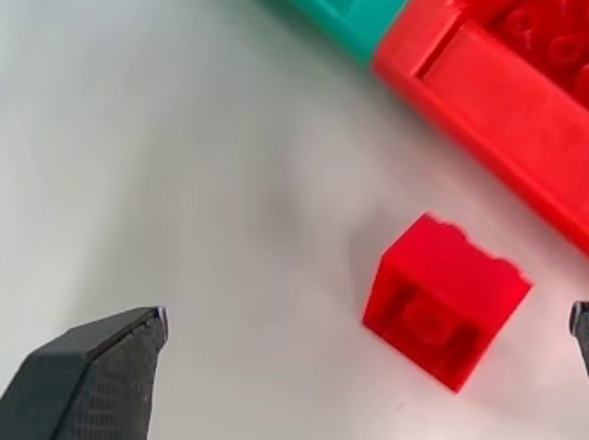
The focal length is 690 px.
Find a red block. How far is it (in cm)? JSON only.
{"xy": [444, 297], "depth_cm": 15.6}
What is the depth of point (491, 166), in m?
0.18
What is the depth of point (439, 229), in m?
0.17
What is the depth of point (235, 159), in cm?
21.0
